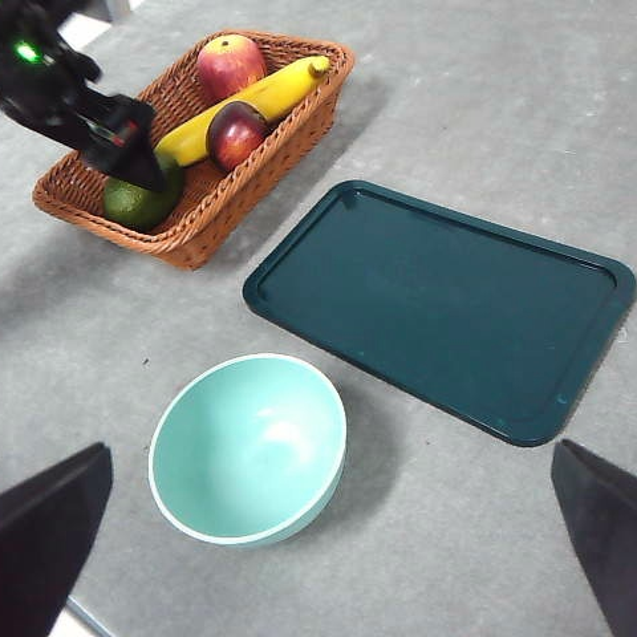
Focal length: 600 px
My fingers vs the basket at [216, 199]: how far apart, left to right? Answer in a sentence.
The lateral shift required before the jaws line up with the basket at [216, 199] is 9.3 centimeters to the left.
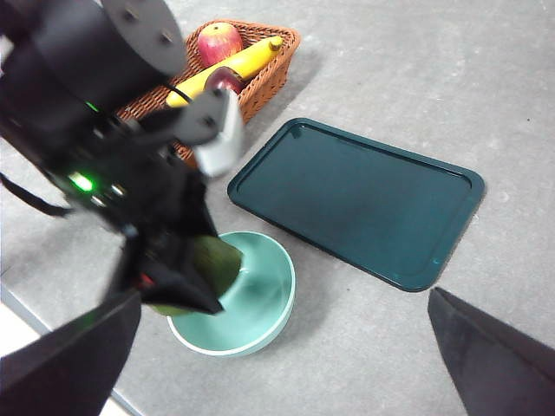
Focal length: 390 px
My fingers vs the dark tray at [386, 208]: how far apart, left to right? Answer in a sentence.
The lateral shift required before the jaws line up with the dark tray at [386, 208] is 11.2 centimeters to the right.
